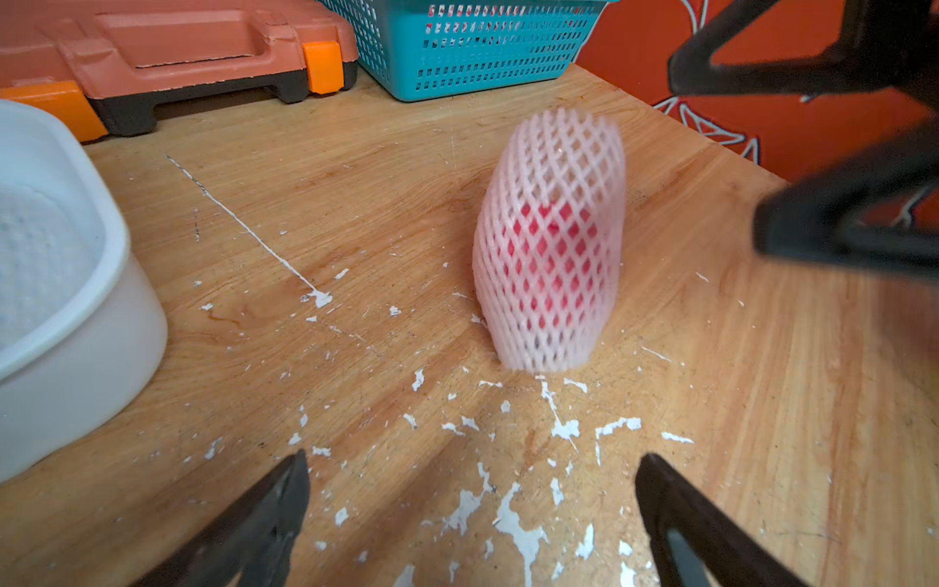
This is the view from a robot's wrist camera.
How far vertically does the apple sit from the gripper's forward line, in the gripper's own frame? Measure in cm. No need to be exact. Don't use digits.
Up three centimetres

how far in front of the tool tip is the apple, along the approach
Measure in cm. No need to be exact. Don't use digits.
Eight centimetres

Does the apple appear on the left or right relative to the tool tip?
Right

